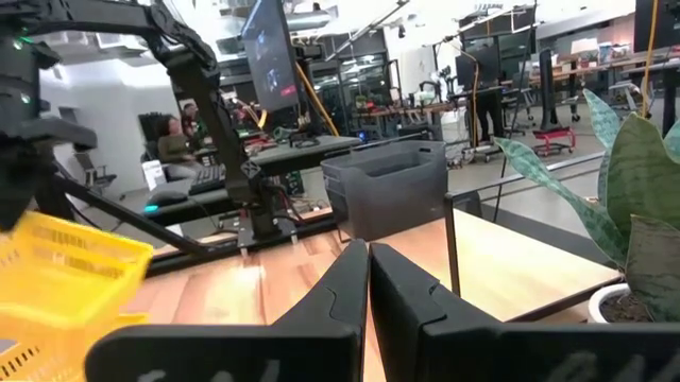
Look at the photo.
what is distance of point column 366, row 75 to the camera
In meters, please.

4.601 meters

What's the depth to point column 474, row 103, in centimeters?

348.4 centimeters

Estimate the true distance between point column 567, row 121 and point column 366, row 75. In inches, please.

95.6 inches

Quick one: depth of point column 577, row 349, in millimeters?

36 millimeters

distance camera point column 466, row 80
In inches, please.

141.9 inches

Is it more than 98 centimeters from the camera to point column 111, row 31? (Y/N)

N

